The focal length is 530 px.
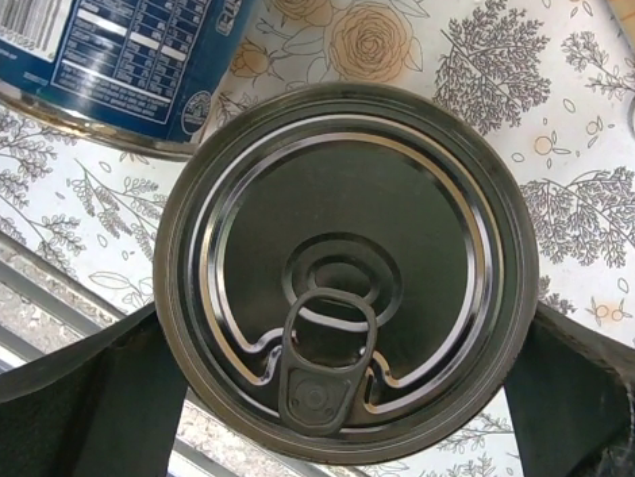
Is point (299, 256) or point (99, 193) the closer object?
point (299, 256)

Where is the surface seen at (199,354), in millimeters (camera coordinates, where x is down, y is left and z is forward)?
(24, 24, 109)

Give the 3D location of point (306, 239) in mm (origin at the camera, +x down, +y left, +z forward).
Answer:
(0, 2, 114)

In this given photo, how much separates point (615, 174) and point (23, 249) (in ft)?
0.99

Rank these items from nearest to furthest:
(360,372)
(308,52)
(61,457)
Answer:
(61,457)
(360,372)
(308,52)

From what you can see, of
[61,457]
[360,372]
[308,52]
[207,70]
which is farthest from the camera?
[308,52]

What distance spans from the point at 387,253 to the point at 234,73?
0.17m

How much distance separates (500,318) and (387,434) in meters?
0.03

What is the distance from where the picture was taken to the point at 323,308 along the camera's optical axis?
108mm

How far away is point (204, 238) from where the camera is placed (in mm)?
113

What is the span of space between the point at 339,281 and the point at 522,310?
39 mm

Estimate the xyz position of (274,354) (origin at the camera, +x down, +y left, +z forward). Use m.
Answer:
(0.024, 0.009, 0.109)

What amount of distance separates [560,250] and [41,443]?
0.25 metres

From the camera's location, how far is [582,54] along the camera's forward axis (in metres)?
0.25

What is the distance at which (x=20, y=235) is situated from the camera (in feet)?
0.89

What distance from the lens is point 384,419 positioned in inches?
4.21

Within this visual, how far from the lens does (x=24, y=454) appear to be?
0.07 m

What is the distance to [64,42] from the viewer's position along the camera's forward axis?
0.555 ft

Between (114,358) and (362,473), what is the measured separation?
0.24 m

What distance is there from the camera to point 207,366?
108 mm

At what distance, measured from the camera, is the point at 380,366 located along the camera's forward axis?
0.11 m

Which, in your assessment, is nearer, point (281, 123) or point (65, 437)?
point (65, 437)
